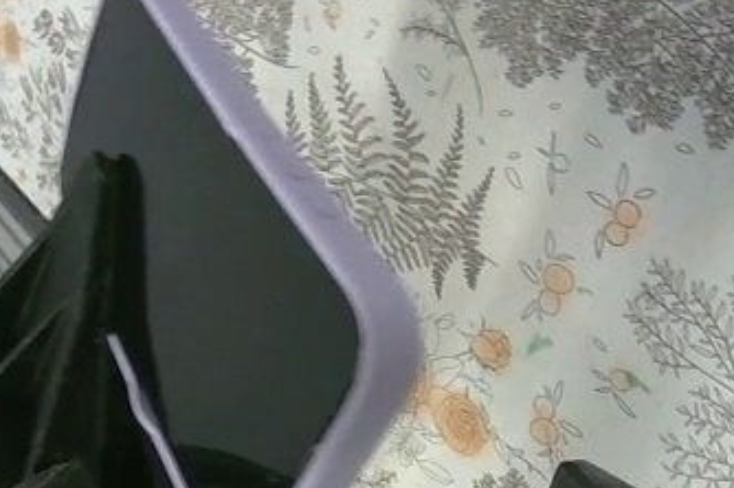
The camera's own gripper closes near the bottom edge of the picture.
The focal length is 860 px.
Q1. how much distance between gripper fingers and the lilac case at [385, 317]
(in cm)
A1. 3.2 cm

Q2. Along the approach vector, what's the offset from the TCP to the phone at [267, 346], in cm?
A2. 2.6 cm

